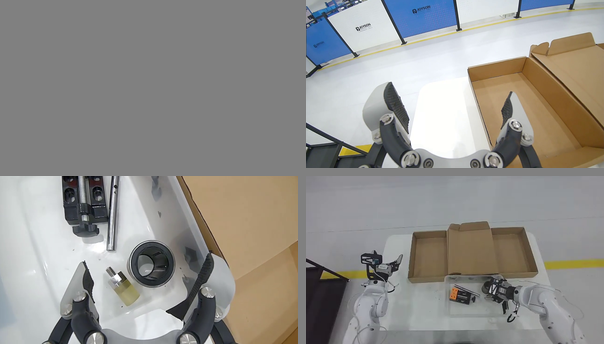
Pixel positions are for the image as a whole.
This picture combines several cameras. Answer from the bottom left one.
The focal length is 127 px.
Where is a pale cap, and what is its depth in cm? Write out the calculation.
Location: (122, 286)
Opposite edges: (107, 268), (134, 302)
Size in the image = sqrt((134 - 107)**2 + (302 - 268)**2) = 43 px
Real size ~ 6.0 cm
Depth = focal length * real size / size in the image = 127 * 6.0 / 43 = 17.7 cm
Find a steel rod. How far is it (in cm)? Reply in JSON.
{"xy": [113, 204], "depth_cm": 19.5}
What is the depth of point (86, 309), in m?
0.076
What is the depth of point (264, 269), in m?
0.241
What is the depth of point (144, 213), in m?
0.210
